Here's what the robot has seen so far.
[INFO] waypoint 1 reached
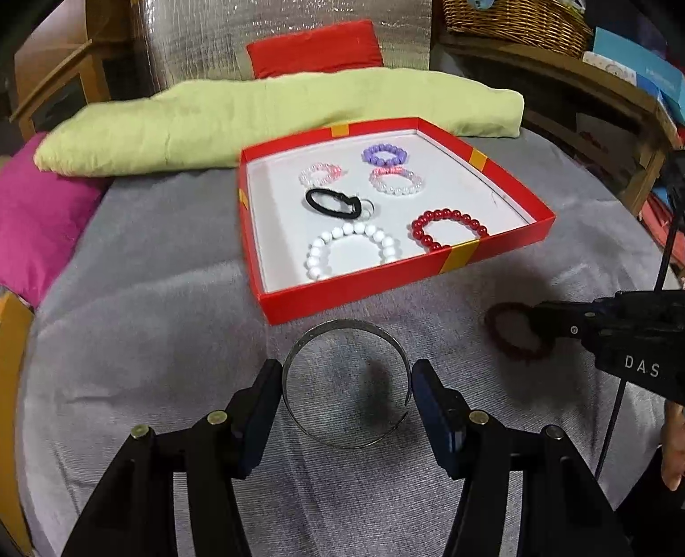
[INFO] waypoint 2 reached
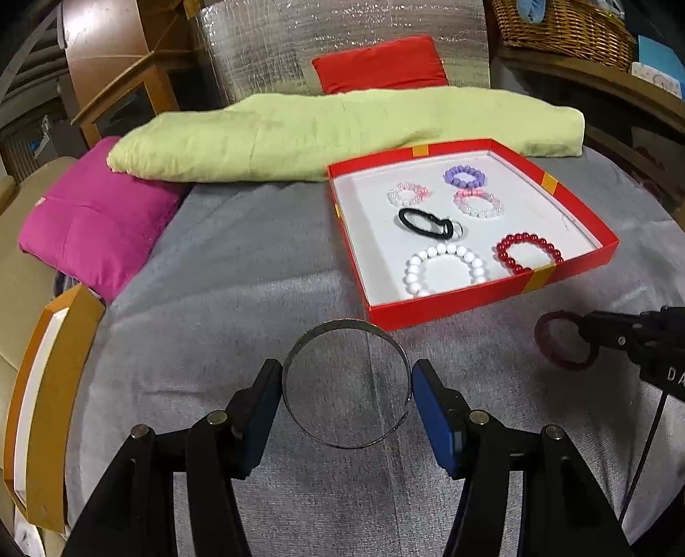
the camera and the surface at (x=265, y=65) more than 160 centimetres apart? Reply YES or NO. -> NO
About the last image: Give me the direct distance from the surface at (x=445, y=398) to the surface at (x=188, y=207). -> about 47.3 centimetres
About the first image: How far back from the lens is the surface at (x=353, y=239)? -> about 21.8 centimetres
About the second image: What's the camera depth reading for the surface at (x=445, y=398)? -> about 8.4 centimetres
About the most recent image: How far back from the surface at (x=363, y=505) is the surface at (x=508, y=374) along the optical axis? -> about 3.4 centimetres
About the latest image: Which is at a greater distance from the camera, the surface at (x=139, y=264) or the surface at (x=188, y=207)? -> the surface at (x=188, y=207)
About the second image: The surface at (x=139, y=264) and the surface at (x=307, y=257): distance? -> about 28.7 centimetres
